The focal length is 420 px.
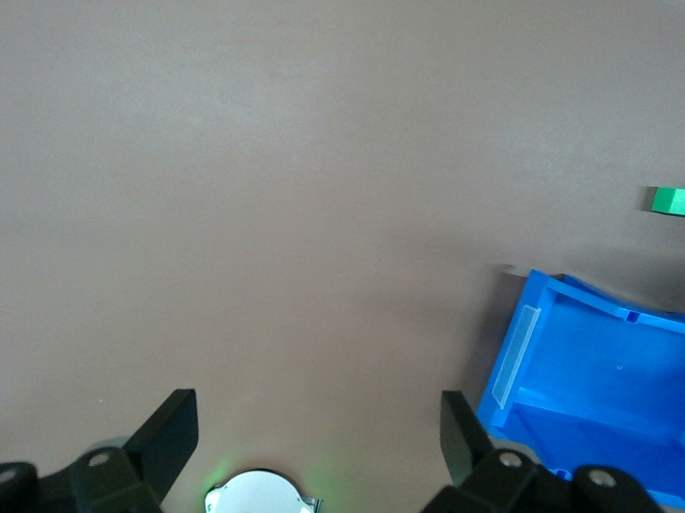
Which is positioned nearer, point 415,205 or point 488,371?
point 415,205

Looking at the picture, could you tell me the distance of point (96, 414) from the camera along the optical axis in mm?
695

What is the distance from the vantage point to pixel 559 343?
637 mm

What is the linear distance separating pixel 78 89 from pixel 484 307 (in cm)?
66.9

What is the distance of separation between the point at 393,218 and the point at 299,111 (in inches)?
7.92

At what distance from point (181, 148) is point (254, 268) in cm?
20.3

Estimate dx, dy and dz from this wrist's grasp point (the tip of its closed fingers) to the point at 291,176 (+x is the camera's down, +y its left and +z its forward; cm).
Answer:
(-18.4, 6.8, 43.4)

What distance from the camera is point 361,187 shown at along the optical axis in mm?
598

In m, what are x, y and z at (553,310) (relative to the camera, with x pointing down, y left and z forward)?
(0.075, -0.315, 0.625)

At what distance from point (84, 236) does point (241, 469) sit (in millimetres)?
461

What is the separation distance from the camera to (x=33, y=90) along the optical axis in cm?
58.1

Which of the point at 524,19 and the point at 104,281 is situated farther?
the point at 104,281

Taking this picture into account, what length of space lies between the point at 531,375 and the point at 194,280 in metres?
0.547

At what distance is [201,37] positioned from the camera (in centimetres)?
56.0

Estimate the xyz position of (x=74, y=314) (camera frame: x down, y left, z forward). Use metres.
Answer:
(0.086, 0.432, 0.655)

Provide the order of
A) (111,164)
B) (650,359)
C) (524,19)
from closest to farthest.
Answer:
(524,19), (111,164), (650,359)

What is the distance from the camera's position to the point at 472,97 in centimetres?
56.6

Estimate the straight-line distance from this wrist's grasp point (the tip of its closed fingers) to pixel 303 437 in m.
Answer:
0.581

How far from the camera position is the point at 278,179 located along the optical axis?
0.599m

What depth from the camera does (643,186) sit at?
0.586 m

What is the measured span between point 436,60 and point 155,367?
63.0 cm

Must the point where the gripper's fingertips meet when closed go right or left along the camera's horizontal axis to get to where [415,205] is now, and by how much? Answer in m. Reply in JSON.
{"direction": "right", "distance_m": 0.112}

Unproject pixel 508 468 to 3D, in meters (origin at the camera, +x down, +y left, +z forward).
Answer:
(0.051, -0.040, 0.101)

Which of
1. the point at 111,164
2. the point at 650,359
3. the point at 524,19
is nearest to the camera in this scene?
the point at 524,19

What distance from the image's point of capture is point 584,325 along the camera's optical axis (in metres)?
0.630

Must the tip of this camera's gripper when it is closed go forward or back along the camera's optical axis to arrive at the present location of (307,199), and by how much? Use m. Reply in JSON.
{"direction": "forward", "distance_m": 0.440}

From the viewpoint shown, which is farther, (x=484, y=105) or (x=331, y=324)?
(x=331, y=324)
